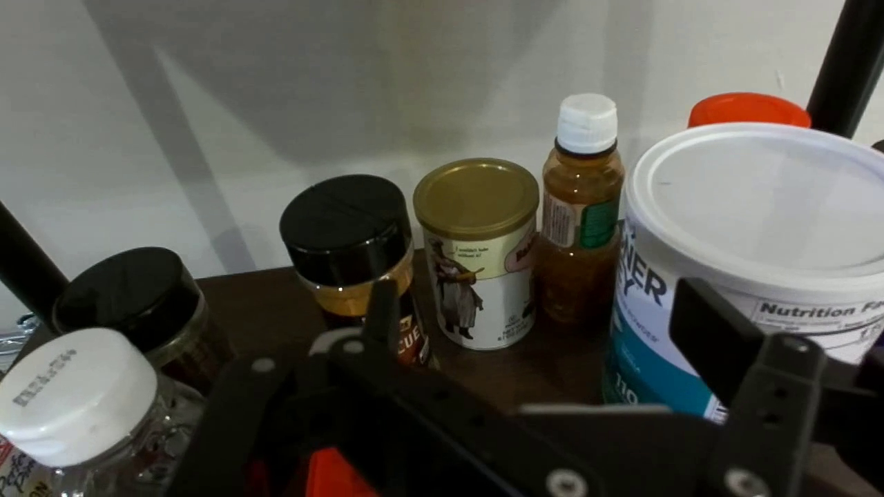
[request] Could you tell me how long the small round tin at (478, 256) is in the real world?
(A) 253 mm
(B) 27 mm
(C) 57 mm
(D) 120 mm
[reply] (D) 120 mm
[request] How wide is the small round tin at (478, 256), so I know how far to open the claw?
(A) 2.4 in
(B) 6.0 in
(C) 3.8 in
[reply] (A) 2.4 in
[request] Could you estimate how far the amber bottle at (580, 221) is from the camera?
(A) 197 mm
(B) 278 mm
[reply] (B) 278 mm
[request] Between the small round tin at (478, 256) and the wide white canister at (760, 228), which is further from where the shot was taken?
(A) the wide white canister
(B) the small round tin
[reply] (B) the small round tin
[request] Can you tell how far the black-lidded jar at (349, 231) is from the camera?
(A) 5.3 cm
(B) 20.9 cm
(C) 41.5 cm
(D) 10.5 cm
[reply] (B) 20.9 cm
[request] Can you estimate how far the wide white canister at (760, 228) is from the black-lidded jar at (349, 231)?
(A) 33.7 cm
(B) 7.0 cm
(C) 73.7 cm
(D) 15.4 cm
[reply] (D) 15.4 cm
